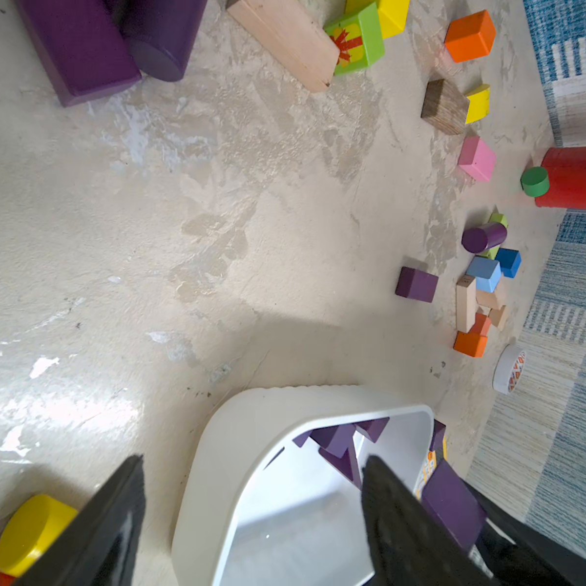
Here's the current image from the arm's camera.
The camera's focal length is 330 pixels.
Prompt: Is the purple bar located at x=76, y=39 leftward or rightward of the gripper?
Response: Left

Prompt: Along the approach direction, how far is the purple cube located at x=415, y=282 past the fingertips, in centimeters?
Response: 23.7 cm

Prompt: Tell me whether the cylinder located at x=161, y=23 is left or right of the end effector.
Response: Left

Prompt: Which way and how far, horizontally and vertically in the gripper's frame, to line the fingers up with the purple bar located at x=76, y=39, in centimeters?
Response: Left 6.6 cm; up 10.9 cm

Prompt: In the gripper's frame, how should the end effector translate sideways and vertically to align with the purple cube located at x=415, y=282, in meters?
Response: Right 0.164 m; down 0.061 m

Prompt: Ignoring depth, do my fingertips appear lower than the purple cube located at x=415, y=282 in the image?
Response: Yes

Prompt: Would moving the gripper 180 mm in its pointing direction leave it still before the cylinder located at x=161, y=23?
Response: No

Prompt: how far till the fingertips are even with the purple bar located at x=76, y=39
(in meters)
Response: 0.086 m

